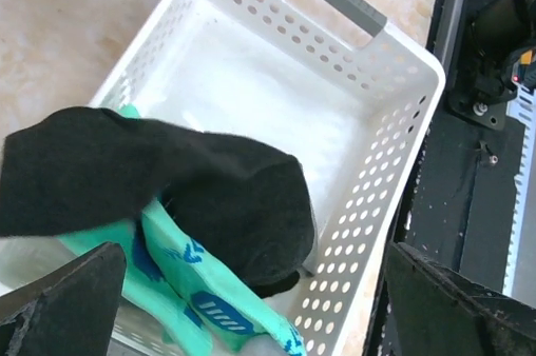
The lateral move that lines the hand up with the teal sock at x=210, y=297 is 25 millimetres left.
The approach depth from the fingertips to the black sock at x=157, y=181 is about 80 millimetres.
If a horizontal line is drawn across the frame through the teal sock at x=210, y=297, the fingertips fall above it.
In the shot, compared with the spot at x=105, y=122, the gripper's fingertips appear lower.
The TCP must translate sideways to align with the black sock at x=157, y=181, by 51 millimetres left.
